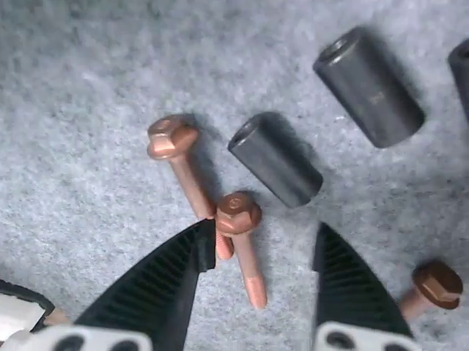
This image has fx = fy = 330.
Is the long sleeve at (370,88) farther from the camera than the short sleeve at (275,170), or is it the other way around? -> The short sleeve is the more distant one.
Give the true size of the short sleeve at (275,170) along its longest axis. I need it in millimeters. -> About 37 millimeters, I think.
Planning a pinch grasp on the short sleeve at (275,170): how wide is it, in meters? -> It's about 0.019 meters across.
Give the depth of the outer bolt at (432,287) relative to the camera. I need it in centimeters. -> 13.9 centimeters or so.
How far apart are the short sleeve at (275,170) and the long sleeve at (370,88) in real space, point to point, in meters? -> They're about 0.040 meters apart.
